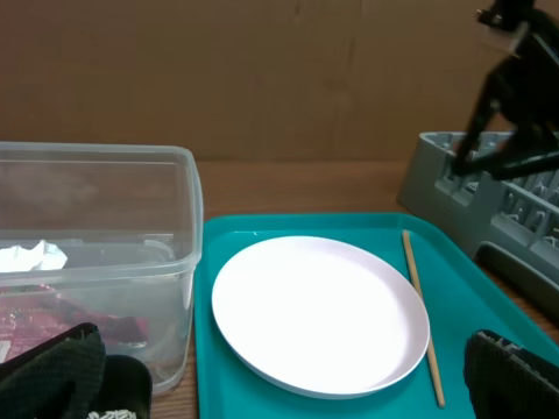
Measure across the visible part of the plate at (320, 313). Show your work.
Actual size ≈ 18.1 cm
Edge pixels: (214, 282), (424, 352)
Size in pixels = sqrt((424 - 214)^2 + (352 - 282)^2) = 221 px
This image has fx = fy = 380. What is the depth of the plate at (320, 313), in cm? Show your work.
Depth = focal length * actual size / size in pixels = 380 * 18.1 / 221 = 31.1 cm
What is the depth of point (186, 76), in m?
0.537
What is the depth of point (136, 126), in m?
0.555
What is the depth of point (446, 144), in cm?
55.5
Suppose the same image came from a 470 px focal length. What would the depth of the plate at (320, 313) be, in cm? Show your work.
Depth = focal length * actual size / size in pixels = 470 * 18.1 / 221 = 38.5 cm
